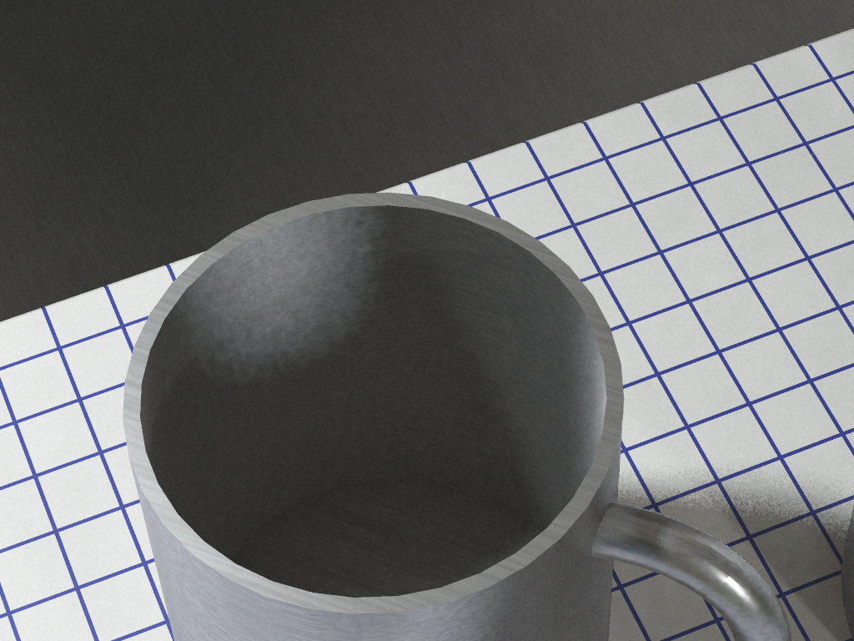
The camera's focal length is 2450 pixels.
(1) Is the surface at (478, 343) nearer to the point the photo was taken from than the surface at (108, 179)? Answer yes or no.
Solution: yes
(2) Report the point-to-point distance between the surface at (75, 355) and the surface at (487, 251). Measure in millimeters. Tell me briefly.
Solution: approx 137 mm
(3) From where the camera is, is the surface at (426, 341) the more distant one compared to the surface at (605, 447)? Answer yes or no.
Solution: yes
